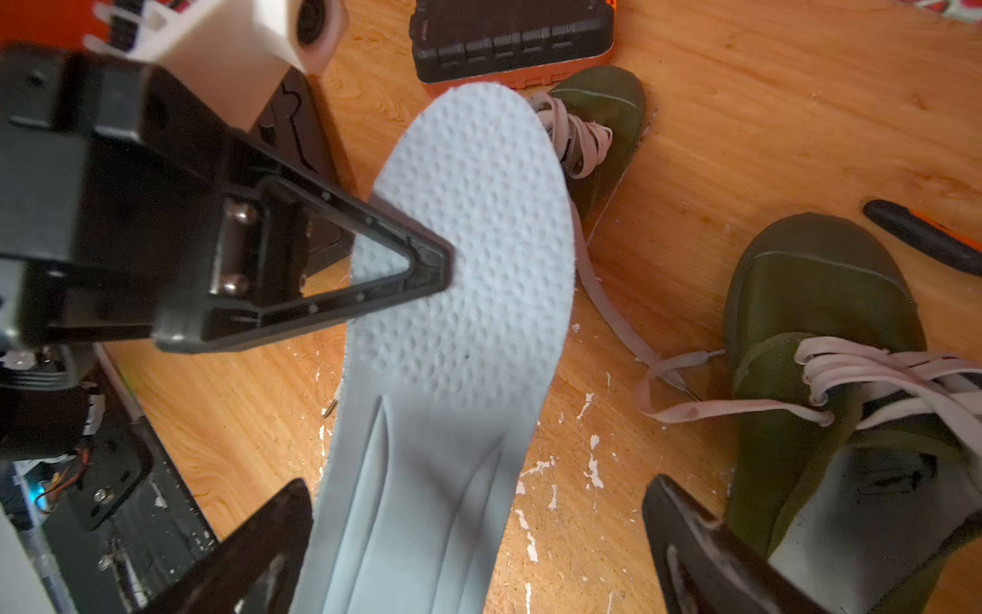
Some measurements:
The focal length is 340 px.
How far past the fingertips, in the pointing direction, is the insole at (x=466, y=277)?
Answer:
Looks like 2.3 inches.
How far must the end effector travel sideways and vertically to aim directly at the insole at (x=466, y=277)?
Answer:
It needs 0.3 inches to the left and 1.4 inches up.
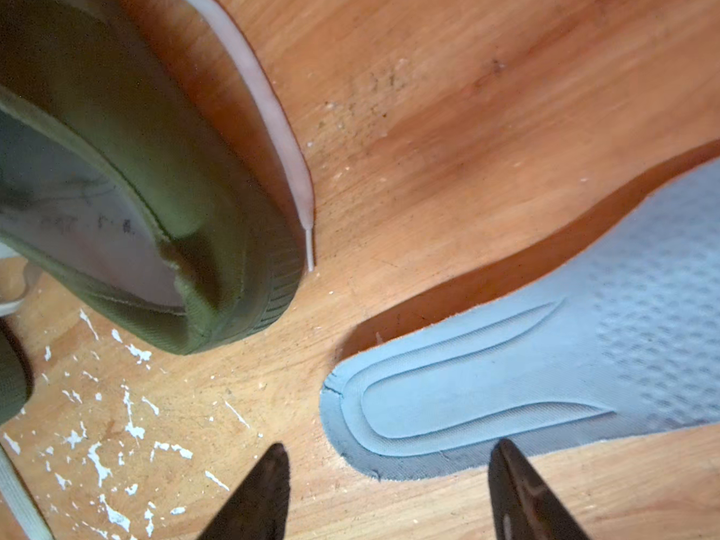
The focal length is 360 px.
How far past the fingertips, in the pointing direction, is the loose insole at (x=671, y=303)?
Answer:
Looks like 2.1 inches.
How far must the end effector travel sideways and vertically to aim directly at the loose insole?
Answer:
It needs 4.1 inches to the right and 0.4 inches up.
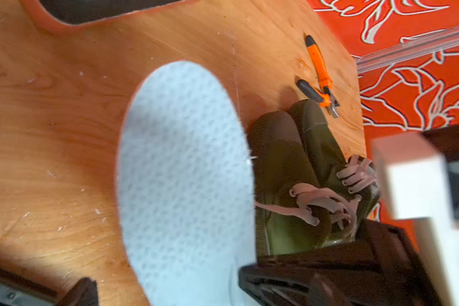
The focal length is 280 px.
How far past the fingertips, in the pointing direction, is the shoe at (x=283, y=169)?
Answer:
Looks like 7.9 inches.
